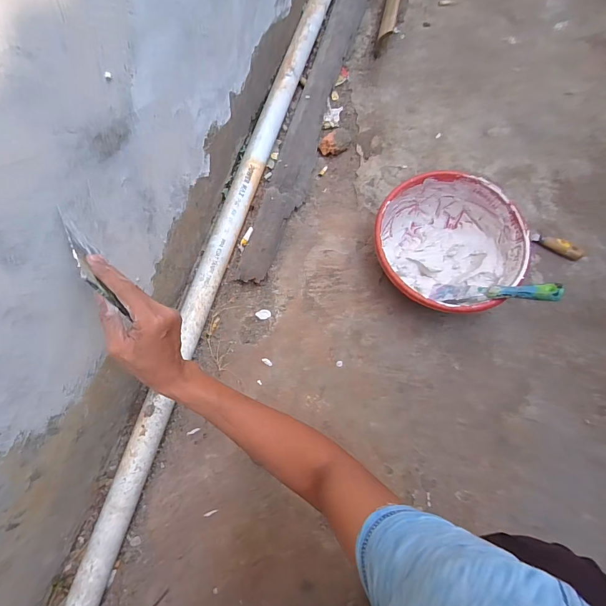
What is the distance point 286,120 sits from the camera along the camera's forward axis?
0.81 m

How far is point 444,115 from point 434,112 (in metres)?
0.03

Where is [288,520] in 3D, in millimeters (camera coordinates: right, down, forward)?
(-25, 358, 558)

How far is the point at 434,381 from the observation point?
2.115ft

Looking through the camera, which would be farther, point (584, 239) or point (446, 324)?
point (584, 239)

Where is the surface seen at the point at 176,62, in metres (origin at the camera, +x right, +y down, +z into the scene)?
(-0.158, -0.294, 0.451)

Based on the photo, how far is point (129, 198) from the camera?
16.76 inches

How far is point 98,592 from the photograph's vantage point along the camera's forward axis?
18.79 inches

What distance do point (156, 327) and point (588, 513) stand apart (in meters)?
0.73

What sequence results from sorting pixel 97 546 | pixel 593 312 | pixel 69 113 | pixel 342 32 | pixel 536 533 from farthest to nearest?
pixel 342 32 > pixel 593 312 > pixel 536 533 > pixel 97 546 > pixel 69 113

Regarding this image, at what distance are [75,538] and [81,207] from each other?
51.4 cm

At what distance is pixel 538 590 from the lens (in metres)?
0.18

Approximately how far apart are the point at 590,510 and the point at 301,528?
47.6 centimetres

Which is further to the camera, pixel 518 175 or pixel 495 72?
pixel 495 72

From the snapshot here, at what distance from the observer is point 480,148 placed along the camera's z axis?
82.8 cm

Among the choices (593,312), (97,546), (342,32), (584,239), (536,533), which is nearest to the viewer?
(97,546)

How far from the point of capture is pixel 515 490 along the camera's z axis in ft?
1.96

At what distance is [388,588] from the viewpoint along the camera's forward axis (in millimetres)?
236

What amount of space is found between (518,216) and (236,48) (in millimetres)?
551

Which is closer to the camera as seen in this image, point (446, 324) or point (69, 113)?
point (69, 113)

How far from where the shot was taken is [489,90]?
89.7 centimetres

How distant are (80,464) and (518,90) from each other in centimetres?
116.0

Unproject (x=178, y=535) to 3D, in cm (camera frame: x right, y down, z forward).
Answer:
(-20.5, 38.3, 54.6)
